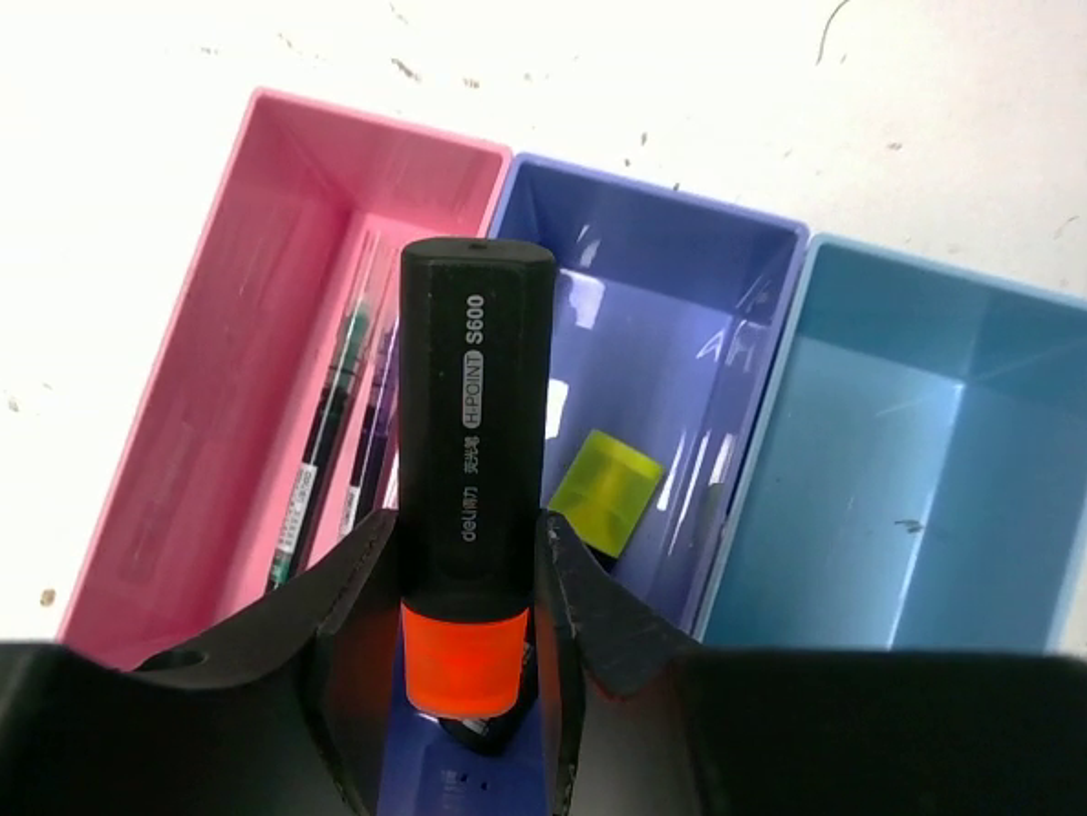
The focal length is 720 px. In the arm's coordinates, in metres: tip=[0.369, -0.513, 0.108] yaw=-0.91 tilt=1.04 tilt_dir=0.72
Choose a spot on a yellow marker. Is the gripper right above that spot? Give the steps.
Yellow marker: at (604, 485)
Going straight down, the gripper lands at: (469, 526)
Offset right in the image ≈ 0.031 m
Offset up in the image ≈ 0.015 m
Image right, in the arm's axes = (cos(yaw), sin(yaw)) = (cos(-0.91), sin(-0.91)) = (0.614, -0.790)
Image up, in the arm's axes = (-sin(yaw), cos(yaw)) = (0.790, 0.614)
Move = offset right × image right + offset up × image up = 0.031 × (0.614, -0.790) + 0.015 × (0.790, 0.614) = (0.031, -0.015) m
Goal = tip + move = (0.369, -0.513) + (0.031, -0.015) = (0.400, -0.528) m
Length of the move = √(0.031² + (-0.015)²) = 0.034 m
Lined up (within 0.02 m)? 0.034 ≥ 0.02, so no
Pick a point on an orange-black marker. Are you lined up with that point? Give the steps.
Orange-black marker: at (469, 458)
Going straight down, the gripper lands at: (469, 526)
Offset right in the image ≈ 0.003 m
Offset up in the image ≈ 0.012 m
Image right, in the arm's axes = (cos(yaw), sin(yaw)) = (cos(-0.91), sin(-0.91)) = (0.614, -0.790)
Image up, in the arm's axes = (-sin(yaw), cos(yaw)) = (0.790, 0.614)
Move = offset right × image right + offset up × image up = 0.003 × (0.614, -0.790) + 0.012 × (0.790, 0.614) = (0.011, 0.005) m
Goal = tip + move = (0.369, -0.513) + (0.011, 0.005) = (0.380, -0.508) m
Length of the move = √(0.011² + 0.005²) = 0.012 m
Lined up (within 0.02 m)? 0.012 < 0.02, so yes
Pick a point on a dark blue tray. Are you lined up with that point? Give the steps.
Dark blue tray: at (690, 313)
Going straight down, the gripper lands at: (469, 526)
Offset right in the image ≈ 0.061 m
Offset up in the image ≈ 0.073 m
Image right, in the arm's axes = (cos(yaw), sin(yaw)) = (cos(-0.91), sin(-0.91)) = (0.614, -0.790)
Image up, in the arm's axes = (-sin(yaw), cos(yaw)) = (0.790, 0.614)
Move = offset right × image right + offset up × image up = 0.061 × (0.614, -0.790) + 0.073 × (0.790, 0.614) = (0.095, -0.003) m
Goal = tip + move = (0.369, -0.513) + (0.095, -0.003) = (0.464, -0.516) m
Length of the move = √(0.095² + (-0.003)²) = 0.095 m
Lined up (within 0.02 m)? 0.095 ≥ 0.02, so no
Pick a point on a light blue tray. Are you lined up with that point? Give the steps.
Light blue tray: at (910, 476)
Going straight down, the gripper lands at: (469, 526)
Offset right in the image ≈ 0.126 m
Offset up in the image ≈ 0.019 m
Image right, in the arm's axes = (cos(yaw), sin(yaw)) = (cos(-0.91), sin(-0.91)) = (0.614, -0.790)
Image up, in the arm's axes = (-sin(yaw), cos(yaw)) = (0.790, 0.614)
Move = offset right × image right + offset up × image up = 0.126 × (0.614, -0.790) + 0.019 × (0.790, 0.614) = (0.092, -0.088) m
Goal = tip + move = (0.369, -0.513) + (0.092, -0.088) = (0.461, -0.601) m
Length of the move = √(0.092² + (-0.088)²) = 0.127 m
Lined up (within 0.02 m)? 0.127 ≥ 0.02, so no
